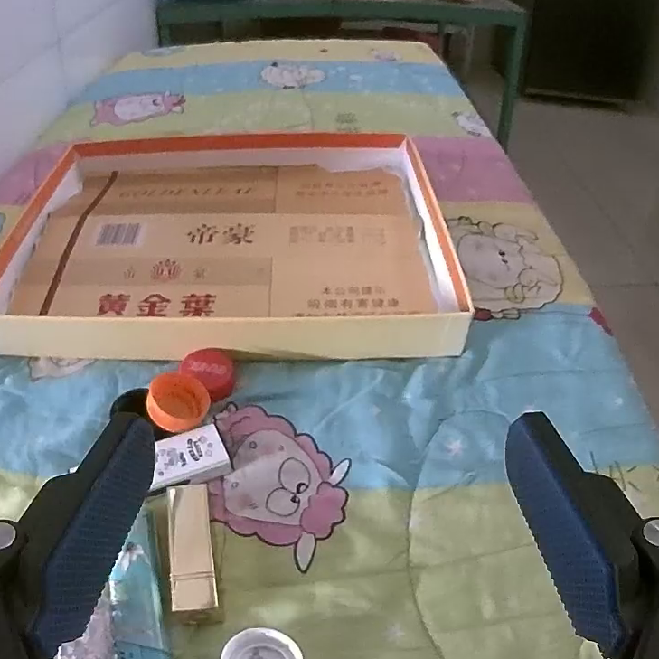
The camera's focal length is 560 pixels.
- If I flick the orange cap at <175, 404> sideways toward whichever left-or-right border of the image is closest, does it go left or right?
a) right b) left
- b
- When the orange cap at <175, 404> is dragged toward the photo's centre, which side of it leads, right or left?
a) left b) right
- b
